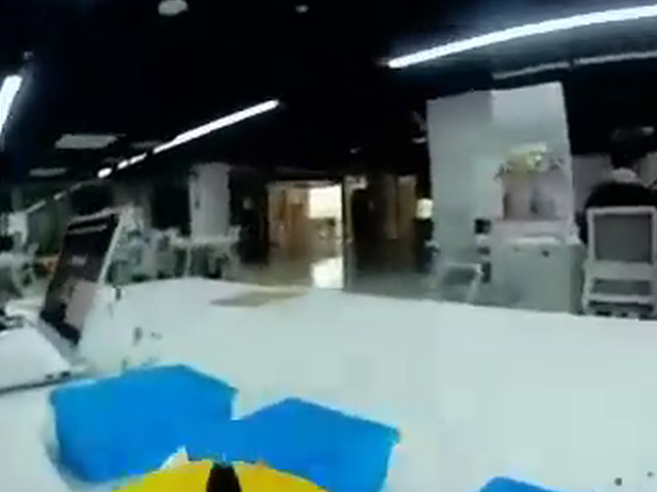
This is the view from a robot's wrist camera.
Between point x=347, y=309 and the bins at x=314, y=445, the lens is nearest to the bins at x=314, y=445.
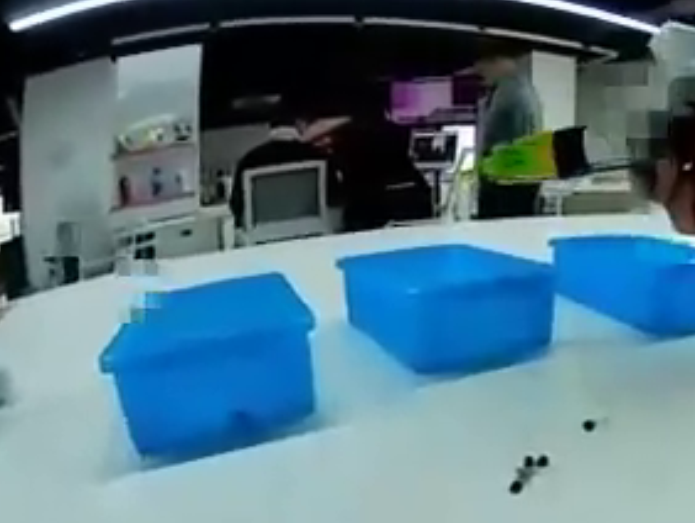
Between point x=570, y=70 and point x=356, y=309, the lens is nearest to point x=356, y=309.
